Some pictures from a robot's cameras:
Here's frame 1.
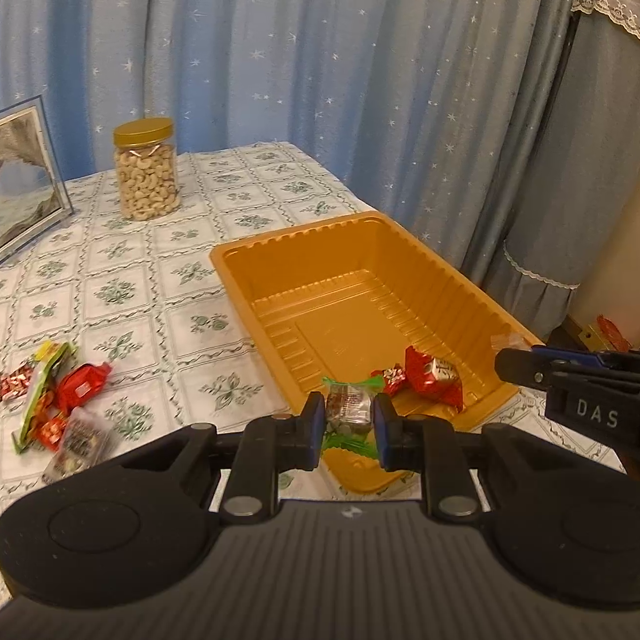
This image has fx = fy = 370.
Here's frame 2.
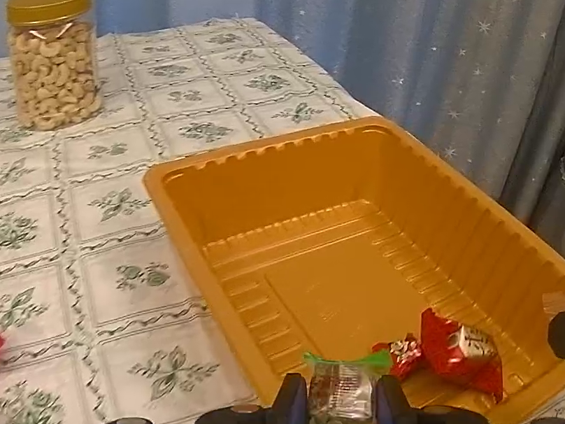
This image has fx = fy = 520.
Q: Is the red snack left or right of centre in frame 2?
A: right
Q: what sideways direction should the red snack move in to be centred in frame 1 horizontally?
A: left
